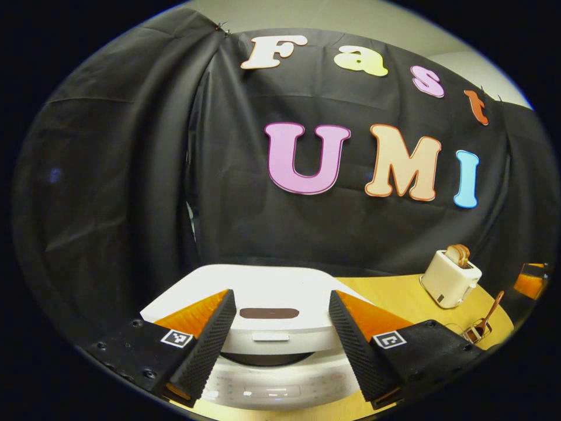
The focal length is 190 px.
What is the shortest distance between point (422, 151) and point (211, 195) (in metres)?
0.840

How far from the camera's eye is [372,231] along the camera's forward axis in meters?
0.644

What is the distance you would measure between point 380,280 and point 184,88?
108.7cm

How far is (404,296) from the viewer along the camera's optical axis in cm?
45.3

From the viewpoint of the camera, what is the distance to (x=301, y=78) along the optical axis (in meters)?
0.551

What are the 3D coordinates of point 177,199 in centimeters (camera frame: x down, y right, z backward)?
(-4.7, -36.9, -60.1)

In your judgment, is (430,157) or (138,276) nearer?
(138,276)

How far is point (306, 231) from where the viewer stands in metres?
0.681

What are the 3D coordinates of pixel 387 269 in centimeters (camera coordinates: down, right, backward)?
(28.4, 45.5, -66.8)

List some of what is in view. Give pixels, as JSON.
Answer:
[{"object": "chopstick holder", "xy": [474, 333]}]

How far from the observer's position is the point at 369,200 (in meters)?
0.619

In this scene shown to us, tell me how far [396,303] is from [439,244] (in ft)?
1.343

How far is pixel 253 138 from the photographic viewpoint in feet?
2.057

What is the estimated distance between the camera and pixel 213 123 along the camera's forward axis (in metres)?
0.601

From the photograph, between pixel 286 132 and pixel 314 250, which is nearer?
pixel 286 132

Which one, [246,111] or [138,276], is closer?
[138,276]

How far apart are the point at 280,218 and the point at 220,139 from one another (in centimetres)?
40.6

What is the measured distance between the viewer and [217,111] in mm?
594
